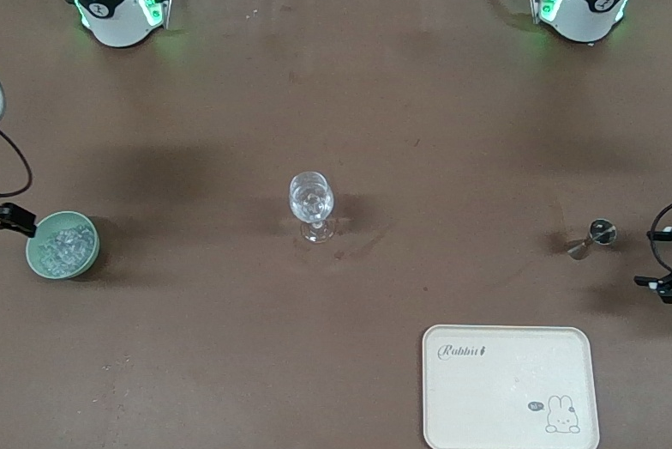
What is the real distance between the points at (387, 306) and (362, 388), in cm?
15.7
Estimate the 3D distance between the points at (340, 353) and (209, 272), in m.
0.302
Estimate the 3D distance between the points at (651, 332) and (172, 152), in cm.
101.1
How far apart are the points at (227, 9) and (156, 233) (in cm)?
56.4
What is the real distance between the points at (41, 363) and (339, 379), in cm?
55.5
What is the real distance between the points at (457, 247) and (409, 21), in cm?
54.1
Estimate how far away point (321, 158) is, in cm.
119.0
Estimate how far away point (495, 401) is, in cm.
100.7
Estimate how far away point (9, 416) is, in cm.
101.8
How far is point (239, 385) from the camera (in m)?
1.034
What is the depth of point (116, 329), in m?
1.069
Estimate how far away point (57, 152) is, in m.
1.209
